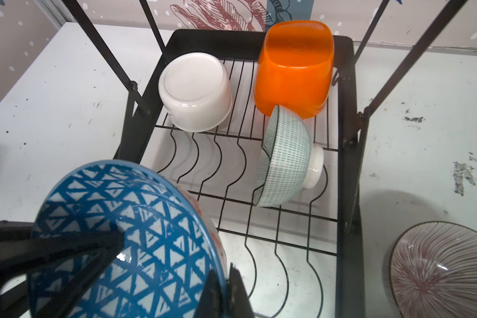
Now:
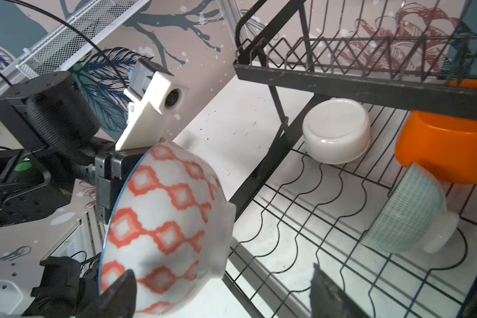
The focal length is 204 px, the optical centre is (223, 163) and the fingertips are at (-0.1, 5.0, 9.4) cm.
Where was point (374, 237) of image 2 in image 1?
[268, 195]
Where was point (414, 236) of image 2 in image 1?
[300, 179]
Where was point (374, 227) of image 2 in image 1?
[267, 184]
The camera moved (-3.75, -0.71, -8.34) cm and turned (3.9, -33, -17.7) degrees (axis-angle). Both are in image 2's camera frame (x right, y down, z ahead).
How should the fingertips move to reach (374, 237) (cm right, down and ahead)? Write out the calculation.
Match in image 1: (268, 195)
Lens distortion: small
Corrected for the turn = (268, 195) rotated by (-3.9, 33, 17.7) degrees = (408, 264)
Shift in x = 408 − 374 = 34 px
Pixels from centre = 408 − 223 = 185 px
Depth = (focal length × move right − pixels from centre × move ahead) ÷ shift = (204 × (-3.75) − 185 × (-8.34)) ÷ 34 = (-765 − (-1542.9)) ÷ 34 = 777.9 ÷ 34 = 22.9 cm
Right of the camera ≈ 17.0 cm
Down from the camera ≈ 7.8 cm
Offset = (right, down, depth) − fingertips = (17.0, 7.8, 22.9) − (-0.1, 5.0, 9.4) = (17.1, 2.8, 13.5) cm
Between the fingers? no
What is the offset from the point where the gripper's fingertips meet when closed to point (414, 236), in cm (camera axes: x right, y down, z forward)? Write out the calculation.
Match in image 1: (300, 179)
Lens distortion: small
Corrected for the turn = (300, 179) rotated by (-3.9, 33, 17.7) degrees = (481, 268)
Shift in x = 481 − 414 = 67 px
Pixels from centre = 481 − 223 = 258 px
Depth = (focal length × move right − pixels from centre × move ahead) ÷ shift = (204 × (-3.75) − 258 × (-8.34)) ÷ 67 = (-765 − (-2151.72)) ÷ 67 = 1386.72 ÷ 67 = 20.7 cm
Right of the camera ≈ 19.4 cm
Down from the camera ≈ 7.0 cm
Offset = (right, down, depth) − fingertips = (19.4, 7.0, 20.7) − (-0.1, 5.0, 9.4) = (19.5, 2.0, 11.3) cm
Between the fingers? no
